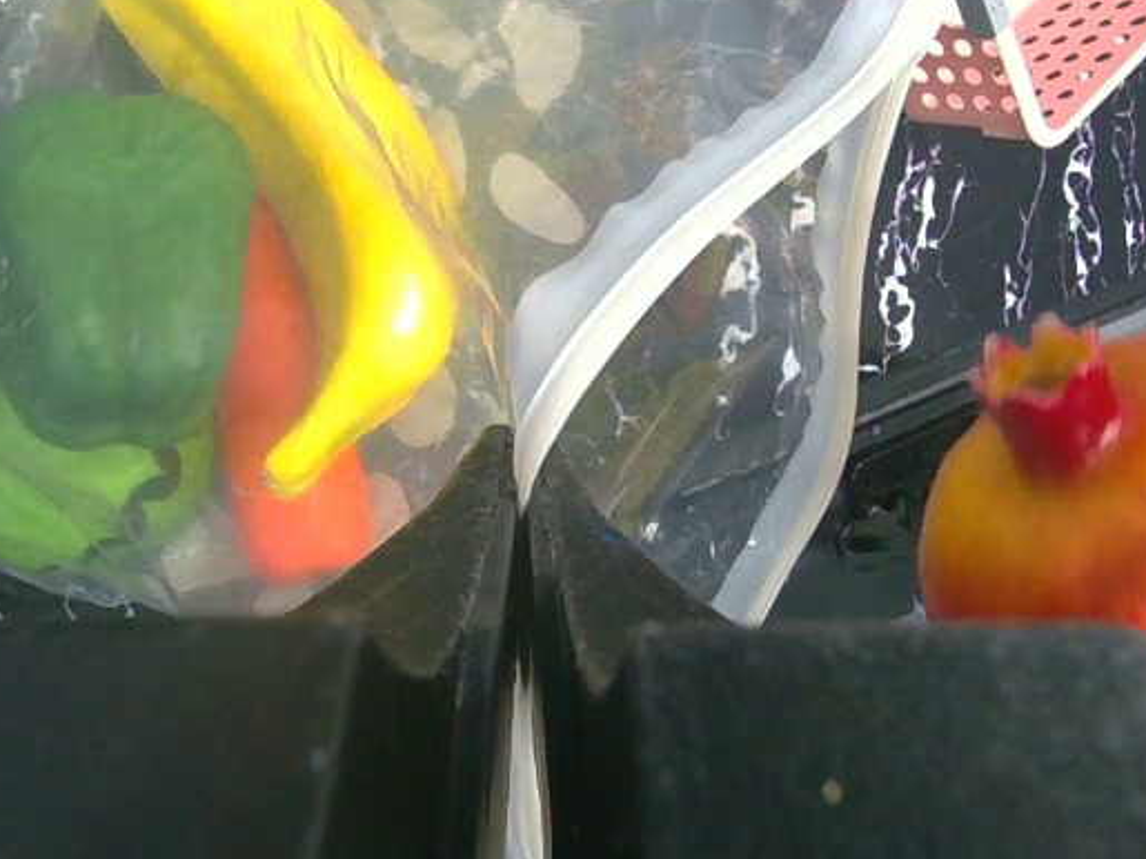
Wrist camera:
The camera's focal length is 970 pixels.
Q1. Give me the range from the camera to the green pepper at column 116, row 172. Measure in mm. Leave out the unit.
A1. 231

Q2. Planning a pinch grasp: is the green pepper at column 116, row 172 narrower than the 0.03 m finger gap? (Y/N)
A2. N.

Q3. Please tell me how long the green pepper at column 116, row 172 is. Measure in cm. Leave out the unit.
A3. 8.7

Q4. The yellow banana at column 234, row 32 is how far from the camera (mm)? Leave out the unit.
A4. 247

